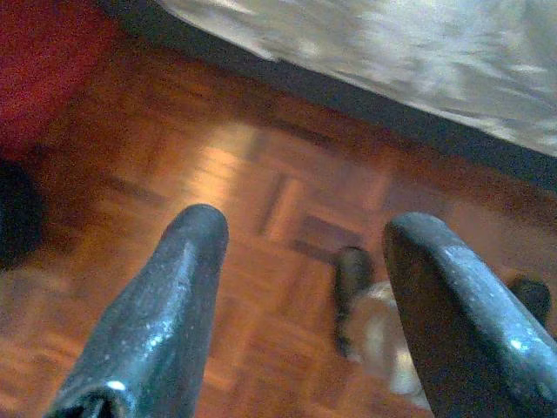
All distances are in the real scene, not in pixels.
Input: Can you measure pixel <475, 115> to pixel <392, 240>?
Output: Somewhere around 40.2 centimetres.
Input: From the camera, how far is pixel <392, 240>?
Output: Its depth is about 9.8 centimetres.
Input: Which of these is closer to the viewer: pixel <306, 175> or pixel <161, 253>?
Output: It's pixel <161, 253>.
Input: How far from pixel <161, 253> is pixel <485, 84>?
Output: Just about 40.9 centimetres.
Input: What's the camera depth reading for pixel <285, 37>?
Output: About 40.3 centimetres.
Input: Along the viewing direction, how far away is pixel <475, 115>?
Output: Estimated at 42.1 centimetres.
